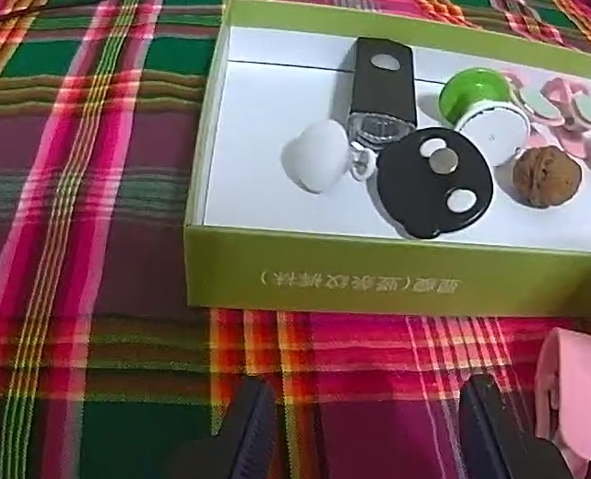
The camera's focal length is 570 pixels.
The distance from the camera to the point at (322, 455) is 14.5 centimeters.
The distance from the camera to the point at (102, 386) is 15.1 centimeters.
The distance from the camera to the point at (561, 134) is 25.8 centimeters.
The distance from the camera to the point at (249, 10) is 24.5 centimeters.
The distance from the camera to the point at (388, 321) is 17.7 centimeters.
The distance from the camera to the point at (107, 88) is 24.3 centimeters.
